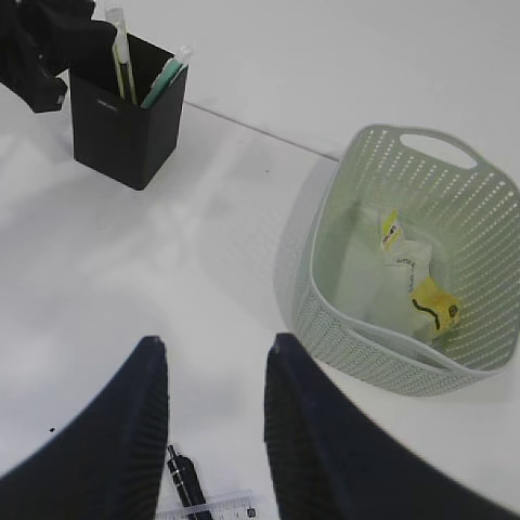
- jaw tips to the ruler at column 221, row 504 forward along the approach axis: 14.6 cm
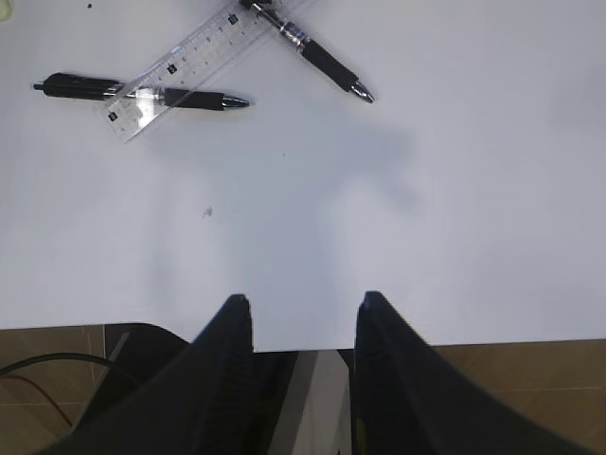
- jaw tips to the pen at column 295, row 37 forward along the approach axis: 20.6 cm
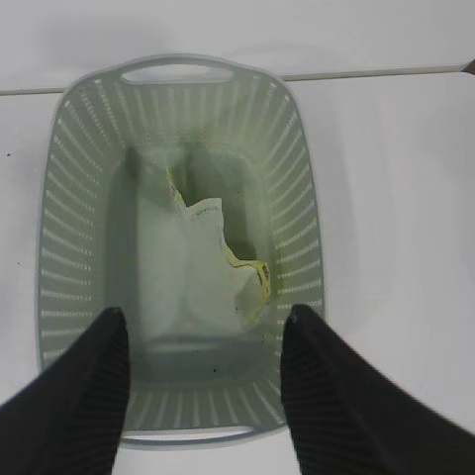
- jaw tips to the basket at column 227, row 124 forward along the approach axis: 24.1 cm
